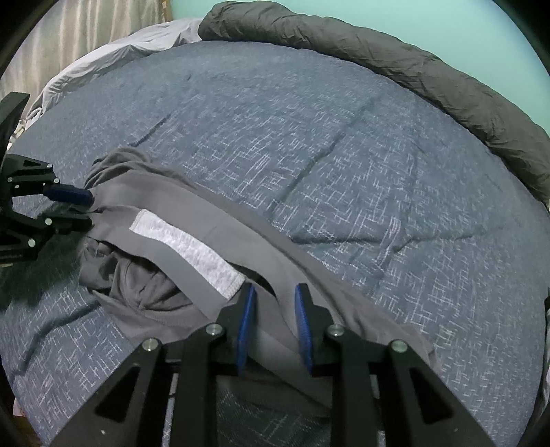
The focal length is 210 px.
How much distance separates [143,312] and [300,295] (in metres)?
0.102

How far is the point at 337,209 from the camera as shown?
180mm

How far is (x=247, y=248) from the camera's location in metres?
0.132

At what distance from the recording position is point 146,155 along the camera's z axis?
19.5 centimetres

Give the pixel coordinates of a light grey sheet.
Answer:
[120,52]

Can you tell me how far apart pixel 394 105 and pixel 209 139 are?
449 mm

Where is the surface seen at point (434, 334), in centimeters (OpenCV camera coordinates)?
(13.6, 8.3, 12.8)

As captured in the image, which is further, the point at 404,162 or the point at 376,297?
the point at 404,162

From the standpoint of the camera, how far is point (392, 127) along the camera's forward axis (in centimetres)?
29.6

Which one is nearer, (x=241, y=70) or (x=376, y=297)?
(x=376, y=297)

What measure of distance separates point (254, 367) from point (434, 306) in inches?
6.20

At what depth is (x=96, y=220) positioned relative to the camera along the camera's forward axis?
13.8 centimetres

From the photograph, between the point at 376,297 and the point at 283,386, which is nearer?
the point at 283,386

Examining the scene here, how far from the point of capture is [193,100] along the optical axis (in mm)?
267

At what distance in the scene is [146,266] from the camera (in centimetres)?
12.8

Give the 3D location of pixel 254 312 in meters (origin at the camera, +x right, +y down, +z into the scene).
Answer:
(-0.011, 0.040, 0.110)

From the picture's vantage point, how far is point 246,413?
0.095m

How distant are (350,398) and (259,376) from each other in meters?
0.076
